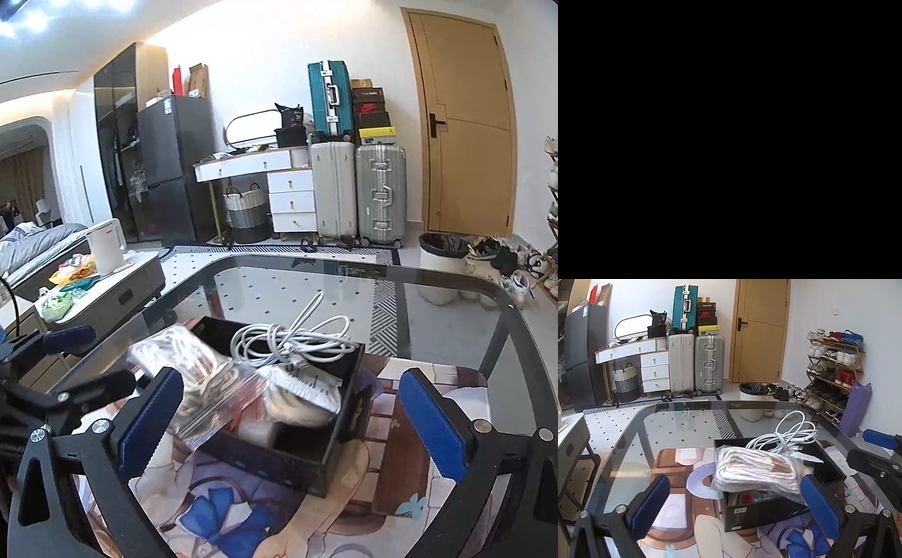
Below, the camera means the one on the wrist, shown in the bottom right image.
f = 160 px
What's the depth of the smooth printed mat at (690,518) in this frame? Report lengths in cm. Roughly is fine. Approximately 18 cm.
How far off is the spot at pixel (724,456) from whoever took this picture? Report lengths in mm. Approximately 169 mm.
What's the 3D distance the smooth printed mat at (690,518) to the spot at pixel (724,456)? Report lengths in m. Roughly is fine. Approximately 0.11 m.
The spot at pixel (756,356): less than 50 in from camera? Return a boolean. False
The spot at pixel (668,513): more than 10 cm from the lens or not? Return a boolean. True
